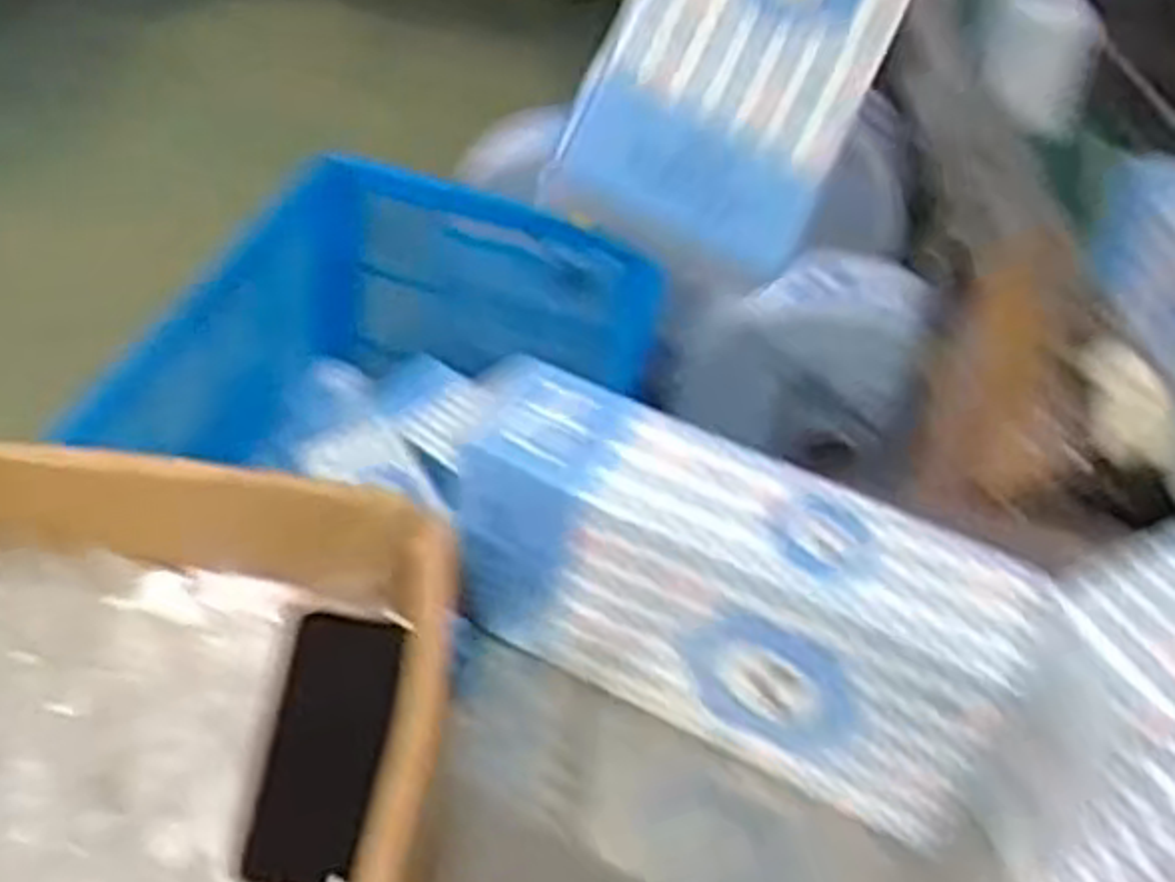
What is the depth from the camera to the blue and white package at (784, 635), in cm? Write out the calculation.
Opposite edges: (460, 452), (997, 723)
Real size parallel to the image plane ≈ 35.2 cm
Apparent size = sqrt((997 - 460)^2 + (723 - 452)^2) = 602 px
Focal length ≈ 1230 px
Distance from the camera = focal length * real size / apparent size = 1230 * 35.2 / 602 = 71.9 cm
